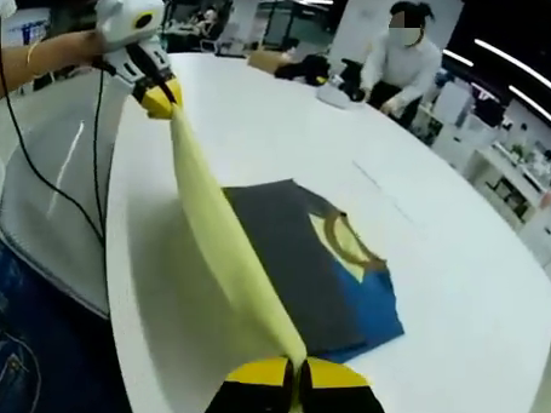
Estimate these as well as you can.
<question>I'd like the distance from the camera to the surface at (176, 125). Roughly is fine. Say it as you would aloud.</question>
<answer>twenty-five centimetres</answer>
<question>How far are the table @ (363, 148) and the garment @ (309, 254) from each other? Roughly is fine. Say it as you would aloud.</question>
<answer>fifty-one centimetres</answer>
<question>Say whether the yellow sheet @ (218, 230) sits closer to the lens than the garment @ (309, 254) does. Reply YES or NO.</question>
<answer>YES</answer>
<question>Need the closer of the surface at (256, 200) and the table @ (363, 148) to the camera.</question>
<answer>the surface at (256, 200)</answer>
<question>So is the surface at (313, 281) further from the camera than 20 centimetres, would you say? Reply YES or NO.</question>
<answer>YES</answer>
<question>Quick one: depth of the surface at (173, 114)? Roughly is fine. Say it as you would aloud.</question>
<answer>twenty-seven centimetres</answer>
<question>Tell me the distance between the camera and the surface at (135, 379). Roughly is fine. Say it as you would aloud.</question>
<answer>nineteen centimetres</answer>
<question>Less than 90 centimetres between the lens and the surface at (461, 80)? Reply YES or NO.</question>
<answer>NO</answer>
